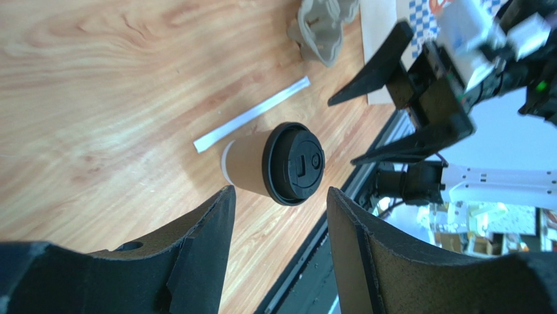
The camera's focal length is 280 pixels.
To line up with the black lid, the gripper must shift right.
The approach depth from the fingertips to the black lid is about 0.100 metres.
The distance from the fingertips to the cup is 0.129 metres.
